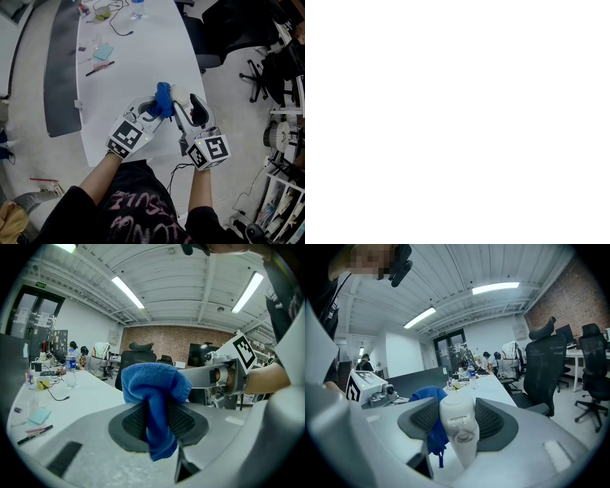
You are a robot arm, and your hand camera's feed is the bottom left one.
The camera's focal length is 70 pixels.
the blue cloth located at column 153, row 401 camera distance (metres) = 0.08
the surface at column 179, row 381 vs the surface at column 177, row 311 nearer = surface at column 179, row 381
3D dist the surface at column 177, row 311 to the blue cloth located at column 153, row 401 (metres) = 3.03
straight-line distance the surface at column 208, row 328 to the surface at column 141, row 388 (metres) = 3.22
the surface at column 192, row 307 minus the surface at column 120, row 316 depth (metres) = -0.97
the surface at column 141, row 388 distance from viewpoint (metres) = 0.09
